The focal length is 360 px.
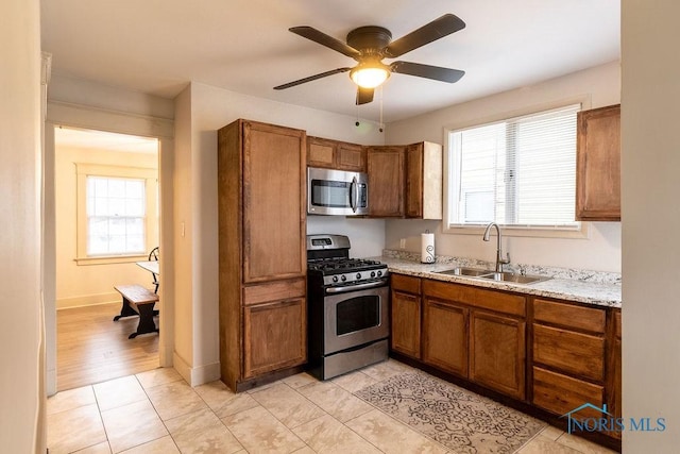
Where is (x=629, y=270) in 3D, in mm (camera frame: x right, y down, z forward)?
(691, 104, 864)

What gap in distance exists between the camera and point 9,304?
0.38 meters

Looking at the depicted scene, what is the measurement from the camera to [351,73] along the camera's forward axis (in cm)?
235

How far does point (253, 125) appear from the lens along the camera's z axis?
9.71ft

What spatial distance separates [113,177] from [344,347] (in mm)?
5161

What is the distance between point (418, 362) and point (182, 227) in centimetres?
253

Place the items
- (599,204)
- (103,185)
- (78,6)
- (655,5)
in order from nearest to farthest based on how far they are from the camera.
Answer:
(655,5), (78,6), (599,204), (103,185)

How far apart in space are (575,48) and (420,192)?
176 cm

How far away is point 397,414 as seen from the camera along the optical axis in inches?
104

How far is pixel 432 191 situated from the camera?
3.89m

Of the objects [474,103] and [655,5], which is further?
[474,103]

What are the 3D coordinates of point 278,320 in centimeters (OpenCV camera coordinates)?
(-53, 81, 315)

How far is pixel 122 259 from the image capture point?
621 centimetres

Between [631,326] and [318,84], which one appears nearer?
[631,326]

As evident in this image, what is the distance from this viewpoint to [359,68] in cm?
227

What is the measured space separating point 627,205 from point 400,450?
2.01 meters

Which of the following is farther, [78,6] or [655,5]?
[78,6]

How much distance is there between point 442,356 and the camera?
10.4ft

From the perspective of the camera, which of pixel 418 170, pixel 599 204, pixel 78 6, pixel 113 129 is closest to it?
pixel 78 6

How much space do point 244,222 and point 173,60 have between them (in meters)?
1.32

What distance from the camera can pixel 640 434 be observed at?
2.77 feet

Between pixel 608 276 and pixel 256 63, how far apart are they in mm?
3125

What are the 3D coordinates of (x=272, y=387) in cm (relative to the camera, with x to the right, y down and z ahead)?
(-57, 136, 307)
